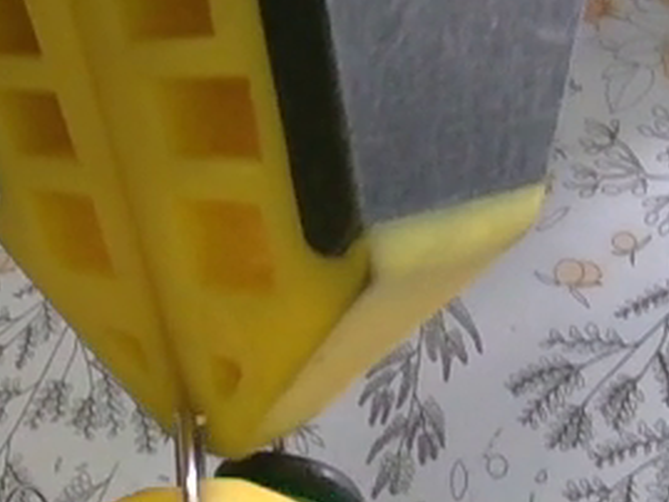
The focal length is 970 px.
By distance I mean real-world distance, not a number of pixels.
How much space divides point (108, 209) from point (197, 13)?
0.85 inches

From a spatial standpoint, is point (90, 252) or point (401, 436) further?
point (401, 436)

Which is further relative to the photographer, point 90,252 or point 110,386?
point 110,386

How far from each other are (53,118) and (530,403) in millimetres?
223

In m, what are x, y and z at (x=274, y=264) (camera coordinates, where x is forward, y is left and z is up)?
(0.081, 0.005, -0.001)

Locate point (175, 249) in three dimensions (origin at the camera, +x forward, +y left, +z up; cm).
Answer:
(8.7, 1.4, 0.0)

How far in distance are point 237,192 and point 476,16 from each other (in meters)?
0.025

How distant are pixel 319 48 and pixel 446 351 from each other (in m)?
0.244

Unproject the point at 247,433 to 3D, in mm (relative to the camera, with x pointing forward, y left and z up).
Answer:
(95, 9, -18)

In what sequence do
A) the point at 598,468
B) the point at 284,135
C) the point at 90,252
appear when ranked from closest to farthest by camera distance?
the point at 284,135, the point at 90,252, the point at 598,468

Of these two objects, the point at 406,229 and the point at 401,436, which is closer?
the point at 406,229

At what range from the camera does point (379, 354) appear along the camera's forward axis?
0.096 meters

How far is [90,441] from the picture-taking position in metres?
0.303

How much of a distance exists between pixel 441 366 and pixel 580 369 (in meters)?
0.039

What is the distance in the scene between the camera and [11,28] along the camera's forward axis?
8.9cm

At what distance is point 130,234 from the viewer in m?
0.090

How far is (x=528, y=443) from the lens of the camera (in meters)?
0.284

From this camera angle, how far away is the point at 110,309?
97 mm

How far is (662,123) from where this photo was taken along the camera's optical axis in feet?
1.137

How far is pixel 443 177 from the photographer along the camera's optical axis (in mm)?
81

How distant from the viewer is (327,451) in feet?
0.953

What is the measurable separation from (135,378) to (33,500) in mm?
215

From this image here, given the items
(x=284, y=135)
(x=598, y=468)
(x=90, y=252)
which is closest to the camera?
(x=284, y=135)
